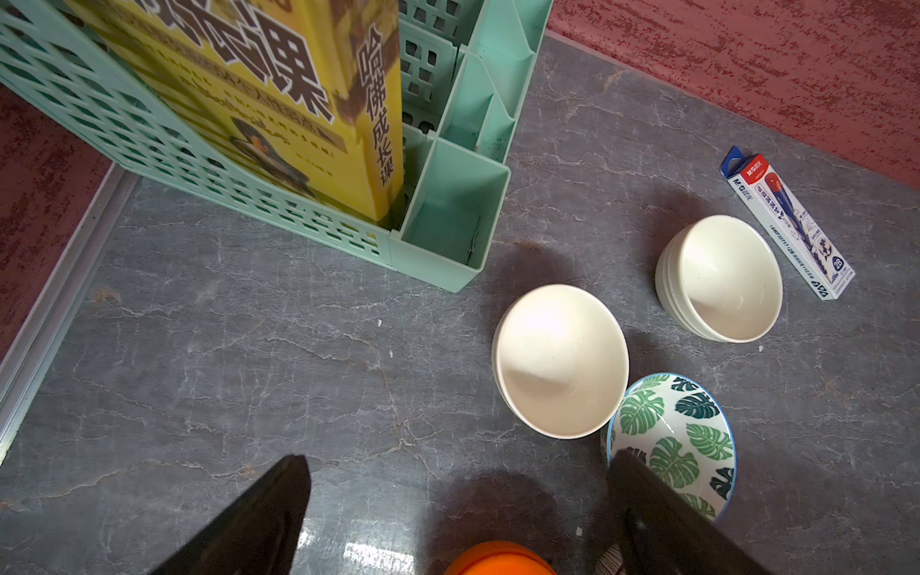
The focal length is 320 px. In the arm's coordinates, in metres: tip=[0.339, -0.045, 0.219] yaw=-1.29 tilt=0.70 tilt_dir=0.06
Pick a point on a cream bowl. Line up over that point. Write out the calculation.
Cream bowl: pixel (560, 358)
Where the gripper would land: (415, 393)
Gap right in the image ≈ 0.138 m
Gap up in the image ≈ 0.030 m
Image right, in the arm's axes = (cos(yaw), sin(yaw)) = (cos(-1.29), sin(-1.29)) = (0.277, -0.961)
Image up, in the arm's axes = (-sin(yaw), cos(yaw)) = (0.961, 0.277)
Move = gap right * image right + gap up * image up = 0.138 * (0.277, -0.961) + 0.030 * (0.961, 0.277) = (0.067, -0.124) m
Target = tip + move = (0.339, -0.045) + (0.067, -0.124) = (0.406, -0.169) m
Distance to move = sqrt(0.067^2 + (-0.124)^2) = 0.141 m
Lined up before the move (within 0.02 m)? 0.141 >= 0.02, so no
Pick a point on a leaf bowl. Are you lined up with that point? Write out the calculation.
Leaf bowl: pixel (669, 424)
Where the gripper would land: (415, 393)
Gap right in the image ≈ 0.248 m
Gap up in the image ≈ -0.030 m
Image right, in the arm's axes = (cos(yaw), sin(yaw)) = (cos(-1.29), sin(-1.29)) = (0.277, -0.961)
Image up, in the arm's axes = (-sin(yaw), cos(yaw)) = (0.961, 0.277)
Move = gap right * image right + gap up * image up = 0.248 * (0.277, -0.961) + (-0.030) * (0.961, 0.277) = (0.040, -0.247) m
Target = tip + move = (0.339, -0.045) + (0.040, -0.247) = (0.379, -0.292) m
Distance to move = sqrt(0.040^2 + (-0.247)^2) = 0.250 m
Lined up (within 0.02 m)? 0.250 >= 0.02, so no
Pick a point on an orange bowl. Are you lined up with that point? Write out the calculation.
Orange bowl: pixel (496, 554)
Where the gripper would land: (415, 393)
Gap right in the image ≈ 0.057 m
Gap up in the image ≈ -0.100 m
Image right, in the arm's axes = (cos(yaw), sin(yaw)) = (cos(-1.29), sin(-1.29)) = (0.277, -0.961)
Image up, in the arm's axes = (-sin(yaw), cos(yaw)) = (0.961, 0.277)
Move = gap right * image right + gap up * image up = 0.057 * (0.277, -0.961) + (-0.100) * (0.961, 0.277) = (-0.080, -0.082) m
Target = tip + move = (0.339, -0.045) + (-0.080, -0.082) = (0.259, -0.127) m
Distance to move = sqrt((-0.080)^2 + (-0.082)^2) = 0.115 m
Lined up (within 0.02 m)? 0.115 >= 0.02, so no
